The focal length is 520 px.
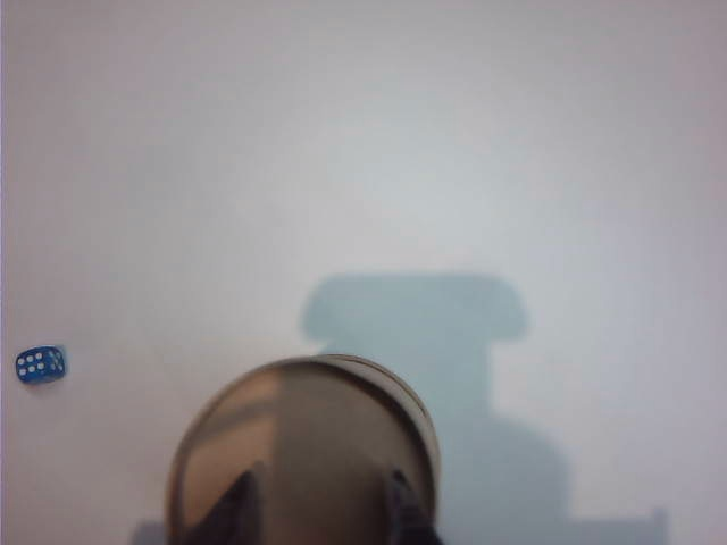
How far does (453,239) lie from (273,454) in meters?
0.131

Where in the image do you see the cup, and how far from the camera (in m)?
(329, 454), 0.103 m

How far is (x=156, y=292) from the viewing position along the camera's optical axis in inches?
8.16

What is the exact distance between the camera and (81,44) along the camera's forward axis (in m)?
0.237

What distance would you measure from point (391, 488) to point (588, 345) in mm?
138

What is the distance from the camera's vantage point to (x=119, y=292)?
20.7cm

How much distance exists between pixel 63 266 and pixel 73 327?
0.086 ft

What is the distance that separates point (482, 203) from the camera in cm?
21.6

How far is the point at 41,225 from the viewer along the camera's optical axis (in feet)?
0.705

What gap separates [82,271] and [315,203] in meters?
0.098

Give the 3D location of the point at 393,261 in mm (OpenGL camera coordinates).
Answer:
(10, 4, -209)

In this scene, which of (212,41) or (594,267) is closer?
(594,267)

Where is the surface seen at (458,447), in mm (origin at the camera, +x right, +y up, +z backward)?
(33, -65, -191)

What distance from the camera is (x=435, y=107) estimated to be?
0.745ft

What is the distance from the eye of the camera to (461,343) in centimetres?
20.1

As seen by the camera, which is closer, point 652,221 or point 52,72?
point 652,221

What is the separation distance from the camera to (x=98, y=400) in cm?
19.7

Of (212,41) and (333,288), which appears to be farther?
(212,41)
